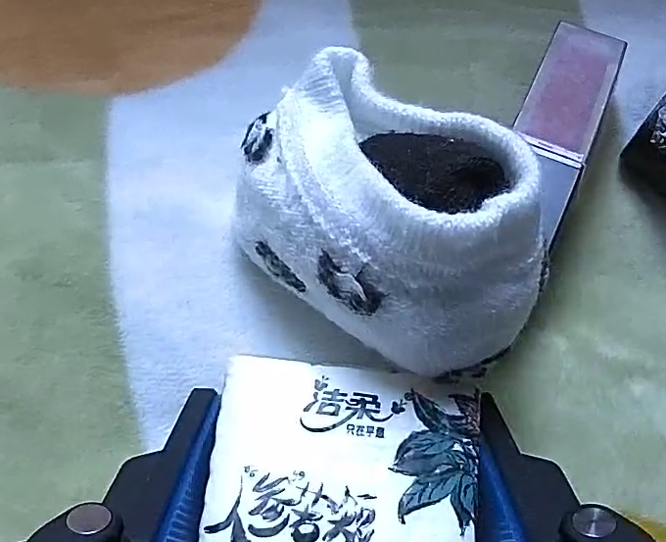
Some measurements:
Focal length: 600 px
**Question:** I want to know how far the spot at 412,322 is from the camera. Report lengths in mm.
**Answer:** 95 mm

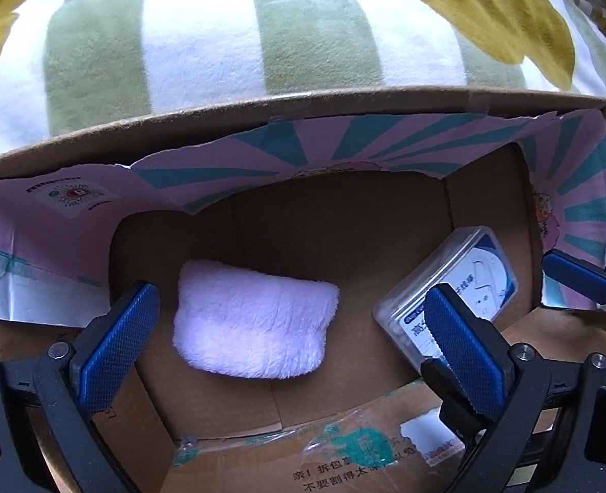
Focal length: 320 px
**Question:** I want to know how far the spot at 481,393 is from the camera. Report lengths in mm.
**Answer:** 73 mm

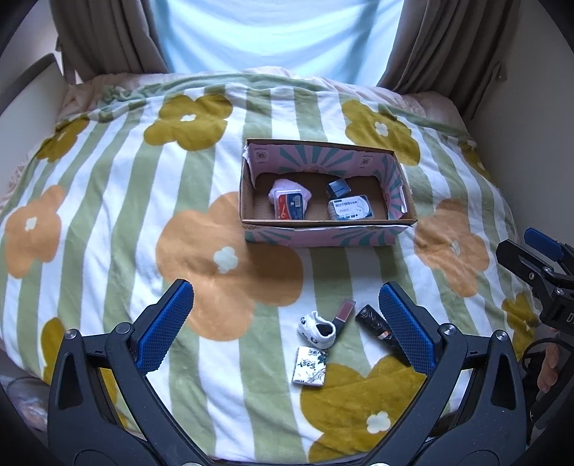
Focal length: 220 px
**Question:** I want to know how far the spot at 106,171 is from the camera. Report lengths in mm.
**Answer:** 410 mm

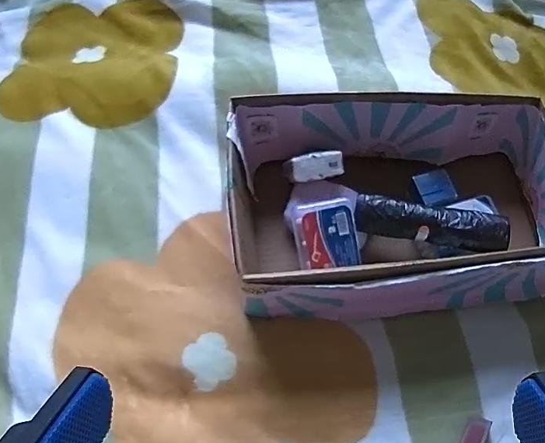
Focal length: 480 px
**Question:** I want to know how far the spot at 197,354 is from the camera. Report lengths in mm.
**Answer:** 396 mm

